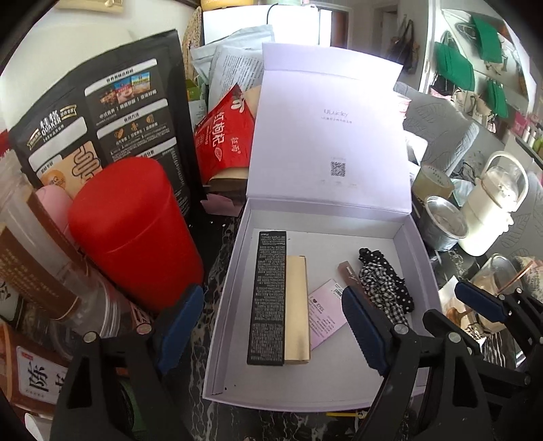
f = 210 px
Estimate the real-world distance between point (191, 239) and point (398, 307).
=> about 23.2 centimetres
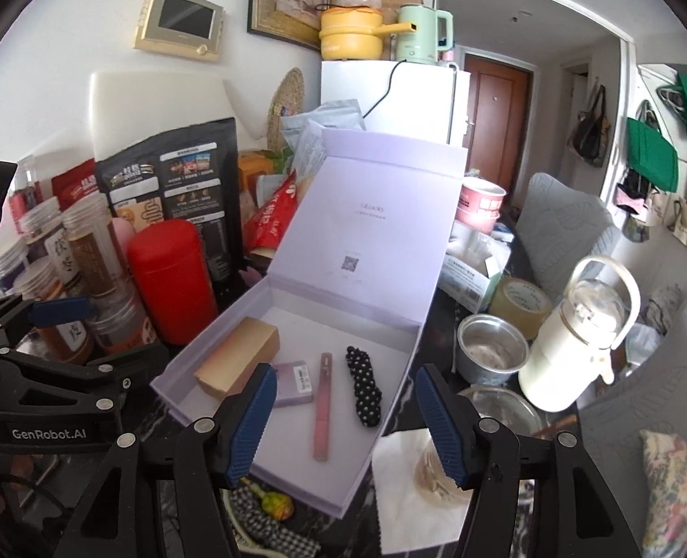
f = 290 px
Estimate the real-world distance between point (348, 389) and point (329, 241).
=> about 19.4 centimetres
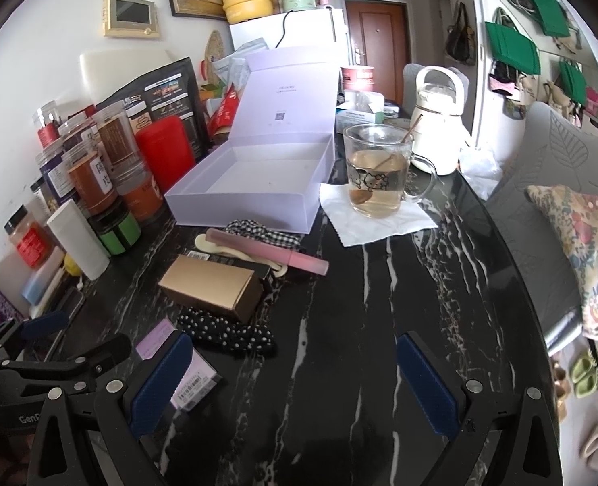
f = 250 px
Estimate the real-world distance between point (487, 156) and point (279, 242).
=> about 213.7 centimetres
